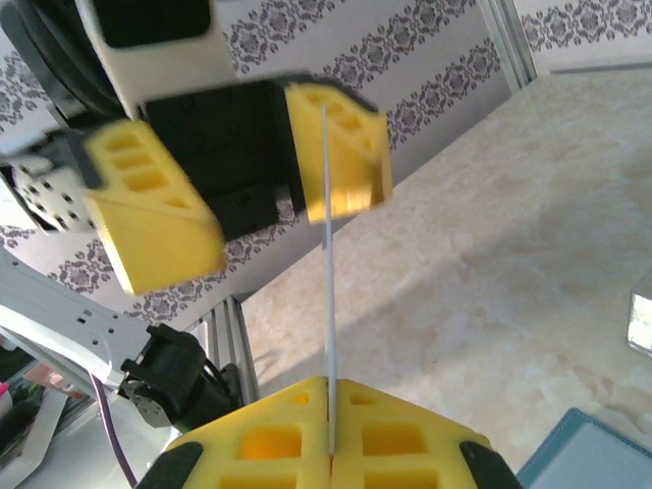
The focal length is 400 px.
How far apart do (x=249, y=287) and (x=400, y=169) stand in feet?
1.256

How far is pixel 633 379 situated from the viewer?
28.5 centimetres

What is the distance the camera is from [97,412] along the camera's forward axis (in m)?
0.727

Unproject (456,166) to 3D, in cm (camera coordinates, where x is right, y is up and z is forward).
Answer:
(21.8, 13.7, 66.8)

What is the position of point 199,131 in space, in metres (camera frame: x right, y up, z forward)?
(-0.052, 0.048, 0.164)

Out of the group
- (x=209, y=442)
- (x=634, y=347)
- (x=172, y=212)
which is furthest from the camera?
(x=634, y=347)

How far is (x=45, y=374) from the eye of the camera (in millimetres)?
739

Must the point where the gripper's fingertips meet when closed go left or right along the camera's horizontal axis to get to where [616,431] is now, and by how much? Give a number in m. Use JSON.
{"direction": "right", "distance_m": 0.196}

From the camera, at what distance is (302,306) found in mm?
611

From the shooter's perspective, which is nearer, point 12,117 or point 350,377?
point 350,377

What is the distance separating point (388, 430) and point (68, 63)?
22.4 cm

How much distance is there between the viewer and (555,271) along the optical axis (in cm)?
39.4

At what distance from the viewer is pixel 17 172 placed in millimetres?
249

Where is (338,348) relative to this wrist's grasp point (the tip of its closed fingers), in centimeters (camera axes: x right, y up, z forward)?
(1.5, -8.7, 39.6)

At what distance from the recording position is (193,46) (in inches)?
6.15

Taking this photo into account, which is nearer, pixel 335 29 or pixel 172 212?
pixel 172 212

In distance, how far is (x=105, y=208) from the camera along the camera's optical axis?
0.344ft

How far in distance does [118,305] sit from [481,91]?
0.809m

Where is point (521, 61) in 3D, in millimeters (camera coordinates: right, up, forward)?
(381, 366, 776)

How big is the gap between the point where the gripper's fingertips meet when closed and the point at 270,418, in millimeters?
25

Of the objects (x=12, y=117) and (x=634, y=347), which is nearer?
(x=634, y=347)

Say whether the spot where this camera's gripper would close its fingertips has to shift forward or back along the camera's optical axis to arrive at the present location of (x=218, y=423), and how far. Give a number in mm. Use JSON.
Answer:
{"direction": "back", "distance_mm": 23}

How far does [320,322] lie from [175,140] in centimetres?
42.1

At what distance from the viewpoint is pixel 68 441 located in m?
0.706

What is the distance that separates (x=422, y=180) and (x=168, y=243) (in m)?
0.639

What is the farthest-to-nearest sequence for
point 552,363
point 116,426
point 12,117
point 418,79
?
point 418,79
point 116,426
point 12,117
point 552,363

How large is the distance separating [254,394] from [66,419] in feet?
1.688
